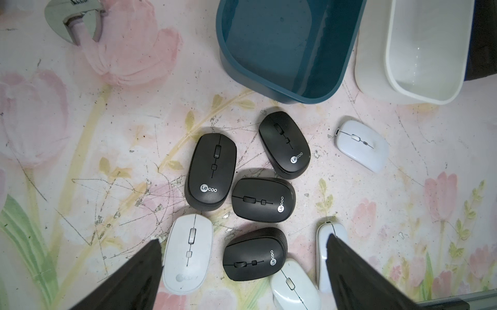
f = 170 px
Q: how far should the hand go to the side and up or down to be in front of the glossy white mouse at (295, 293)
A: right 7.6 centimeters, down 20.7 centimeters
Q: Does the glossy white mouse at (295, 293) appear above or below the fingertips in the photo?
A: below
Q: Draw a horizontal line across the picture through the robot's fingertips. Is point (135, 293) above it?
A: no
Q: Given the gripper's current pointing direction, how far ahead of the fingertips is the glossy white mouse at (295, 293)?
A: roughly 7.9 centimeters
